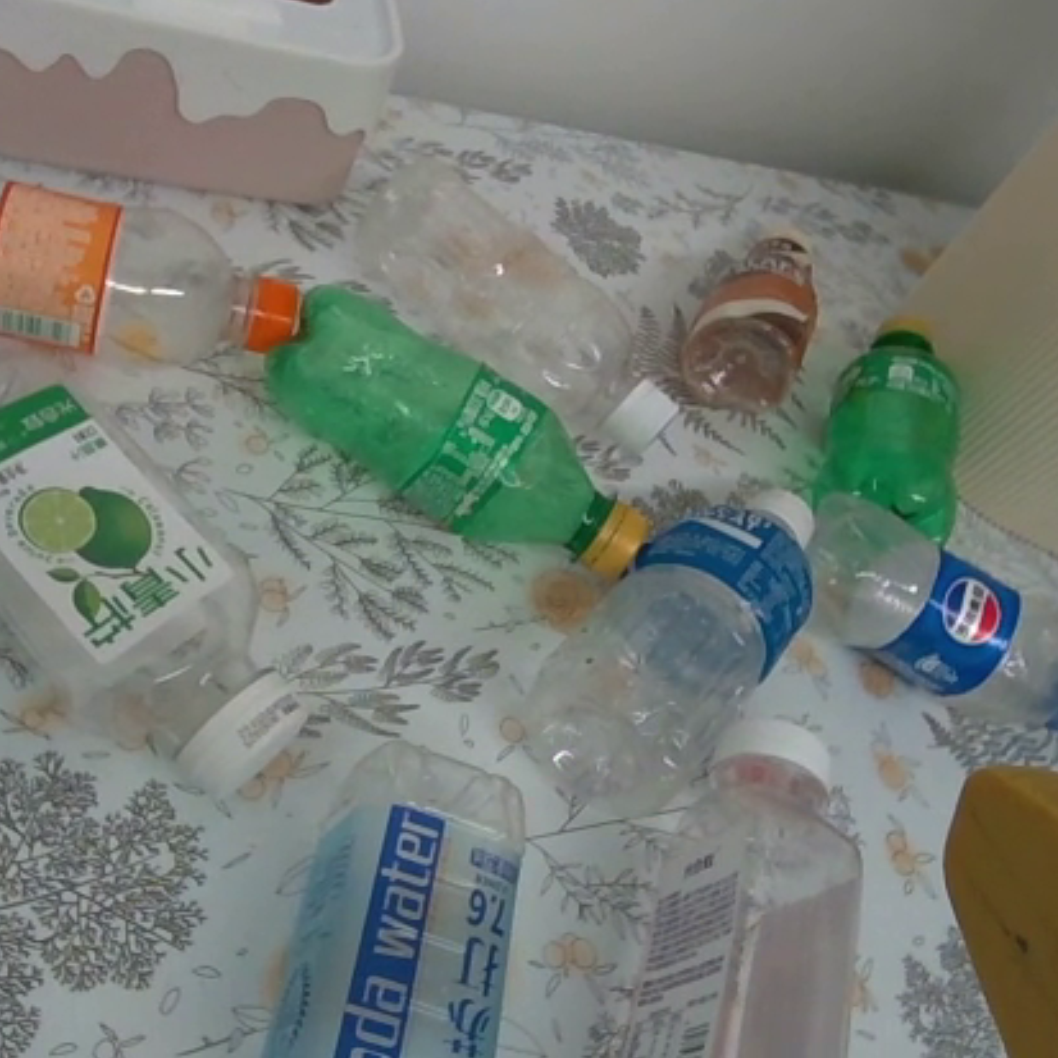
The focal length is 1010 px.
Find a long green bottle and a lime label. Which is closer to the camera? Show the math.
Long green bottle: pixel (434, 431), depth ≈ 37.7 cm
Lime label: pixel (78, 554), depth ≈ 30.9 cm
Depths: 30.9 < 37.7
Closer: lime label
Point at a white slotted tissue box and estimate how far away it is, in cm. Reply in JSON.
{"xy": [165, 14], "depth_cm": 40.8}
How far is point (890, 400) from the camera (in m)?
0.48
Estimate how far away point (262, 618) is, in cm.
36.4
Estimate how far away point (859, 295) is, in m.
0.64
